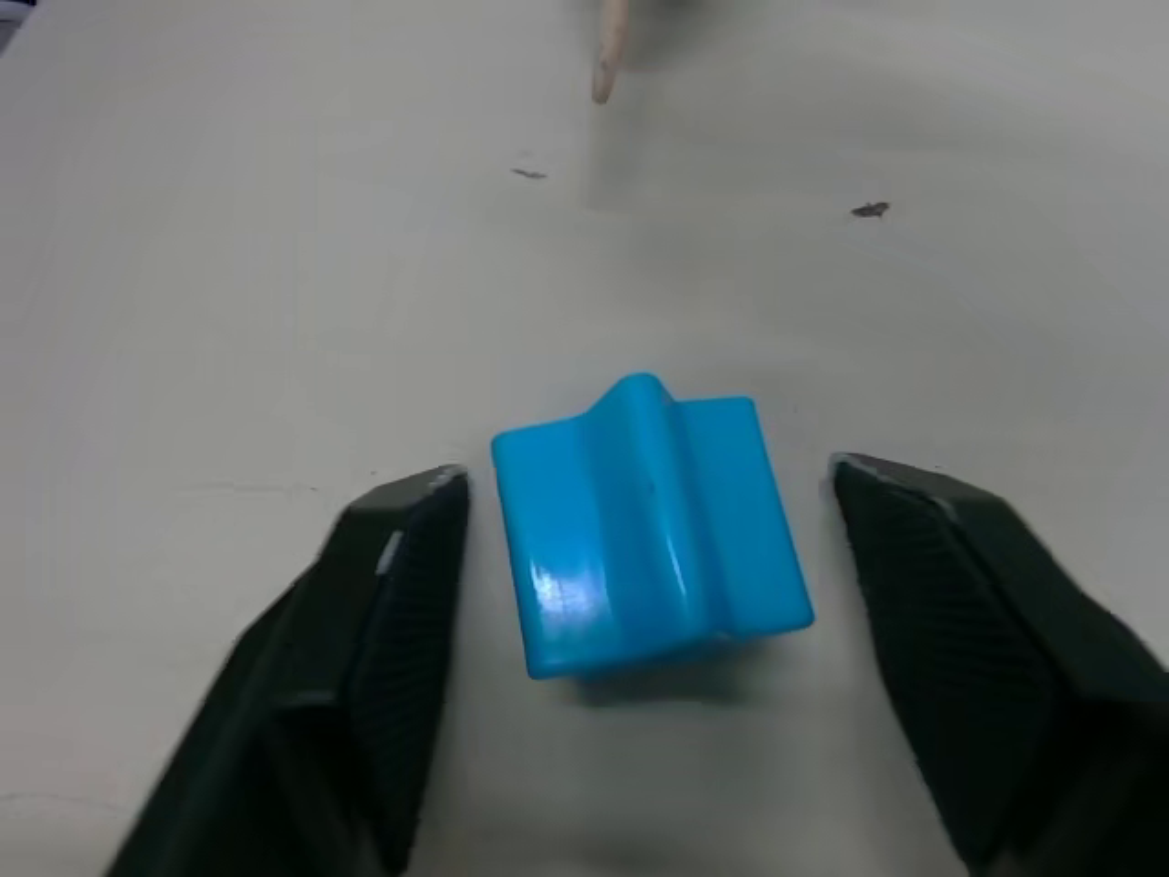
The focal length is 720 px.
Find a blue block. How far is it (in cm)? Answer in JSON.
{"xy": [643, 519], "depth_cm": 8.0}
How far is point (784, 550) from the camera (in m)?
0.084
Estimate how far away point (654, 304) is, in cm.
11.7
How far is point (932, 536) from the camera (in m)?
0.079
